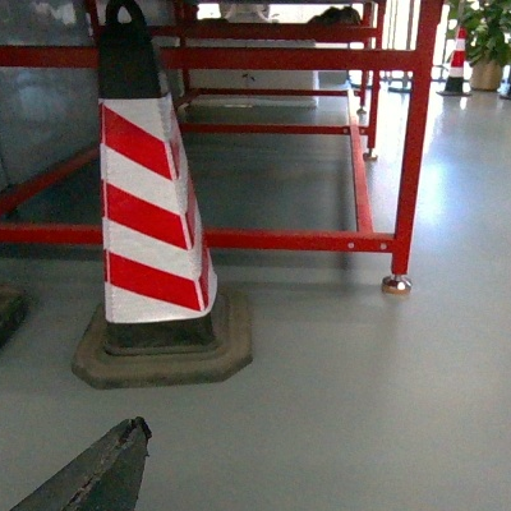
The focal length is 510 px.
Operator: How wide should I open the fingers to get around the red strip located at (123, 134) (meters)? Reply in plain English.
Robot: The red strip located at (123, 134): about 0.054 metres.
